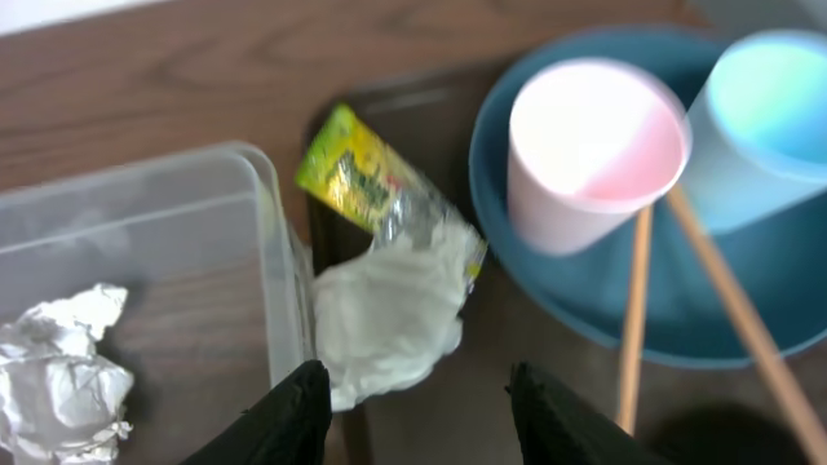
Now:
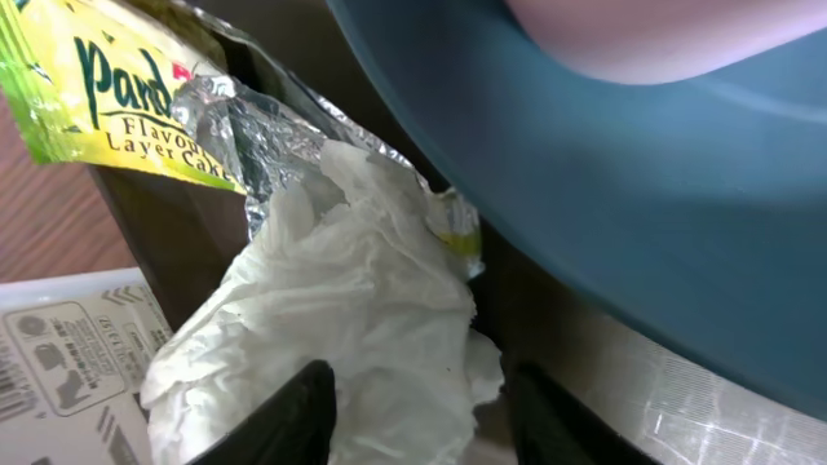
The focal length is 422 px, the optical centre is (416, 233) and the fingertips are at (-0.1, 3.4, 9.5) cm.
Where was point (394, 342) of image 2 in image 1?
[429, 307]
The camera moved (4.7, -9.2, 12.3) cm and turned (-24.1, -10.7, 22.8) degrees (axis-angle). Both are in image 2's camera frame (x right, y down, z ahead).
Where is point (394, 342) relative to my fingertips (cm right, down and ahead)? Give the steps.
Same point in image 1: (429, 307)
Lens distortion: small
Corrected for the turn = (429, 307) rotated by (24.1, 10.7, -22.8) degrees = (502, 102)
Disparity in y = 102 - 342 = -240 px
Pixels from centre = 102 - 233 = -131 px
Depth = (focal length × move down - pixels from centre × move ahead) / disparity = (422 × (-9.2) - (-131) × 12.3) / (-240) = (-3882.4 - (-1611.3)) / (-240) = -2271.1 / (-240) = 9.5 cm
Right of the camera = (x - centre x) × depth / focal length = (394 - 416) × 9.5 / 422 = -0.5 cm
Down from the camera = (y - centre y) × depth / focal length = (342 - 233) × 9.5 / 422 = 2.5 cm
Offset = (right, down, depth) - fingertips = (-0.5, 2.5, 9.5) - (-0.1, 3.4, 9.5) = (-0.4, -0.9, 0.0) cm
Between the fingers? yes
